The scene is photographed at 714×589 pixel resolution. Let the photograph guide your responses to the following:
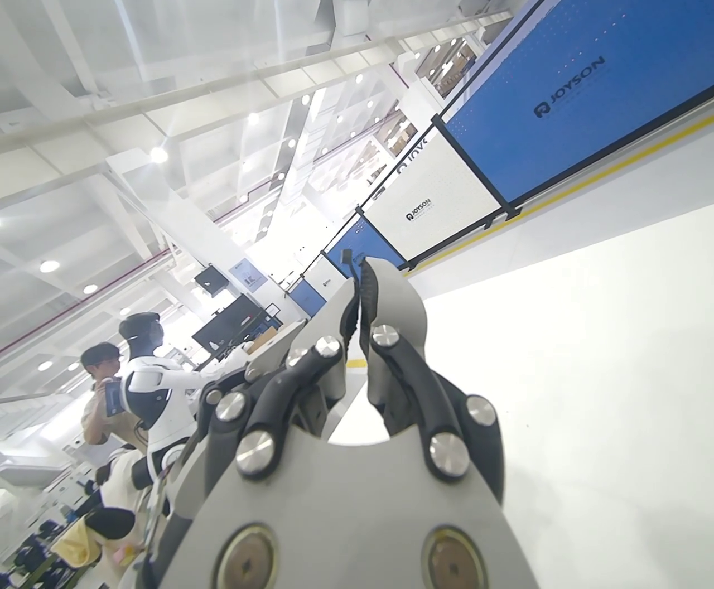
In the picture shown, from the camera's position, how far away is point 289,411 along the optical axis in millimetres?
70

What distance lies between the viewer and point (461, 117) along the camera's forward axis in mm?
1946

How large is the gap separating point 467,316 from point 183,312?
20.349ft

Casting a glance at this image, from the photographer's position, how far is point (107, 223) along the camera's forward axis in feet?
13.07

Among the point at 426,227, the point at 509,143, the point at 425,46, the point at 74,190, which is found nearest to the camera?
the point at 509,143

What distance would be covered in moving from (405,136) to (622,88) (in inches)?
222.29

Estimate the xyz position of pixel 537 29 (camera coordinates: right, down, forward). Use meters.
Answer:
(1.027, -1.490, 1.462)

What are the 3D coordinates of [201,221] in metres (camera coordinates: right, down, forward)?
(-2.594, -1.000, 4.014)

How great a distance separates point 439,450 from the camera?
0.06 metres

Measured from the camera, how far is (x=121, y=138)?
10.621 ft

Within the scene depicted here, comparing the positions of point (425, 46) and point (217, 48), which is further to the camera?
point (425, 46)

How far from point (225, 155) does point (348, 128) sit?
10.080ft

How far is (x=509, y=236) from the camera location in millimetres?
1993

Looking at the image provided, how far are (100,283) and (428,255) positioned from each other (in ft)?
19.36

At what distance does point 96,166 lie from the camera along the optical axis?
9.816 ft

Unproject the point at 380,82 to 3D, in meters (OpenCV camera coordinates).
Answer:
(0.447, -4.850, 6.020)

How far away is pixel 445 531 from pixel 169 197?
197.61 inches

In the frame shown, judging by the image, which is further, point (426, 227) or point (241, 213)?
point (241, 213)

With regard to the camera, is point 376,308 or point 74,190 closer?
point 376,308

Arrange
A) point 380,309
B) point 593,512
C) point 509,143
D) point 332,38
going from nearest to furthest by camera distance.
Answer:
point 380,309 → point 593,512 → point 509,143 → point 332,38

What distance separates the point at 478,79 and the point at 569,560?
2.35 meters

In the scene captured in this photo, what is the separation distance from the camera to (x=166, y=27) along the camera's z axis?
2908 millimetres

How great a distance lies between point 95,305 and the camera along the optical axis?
448.1 centimetres
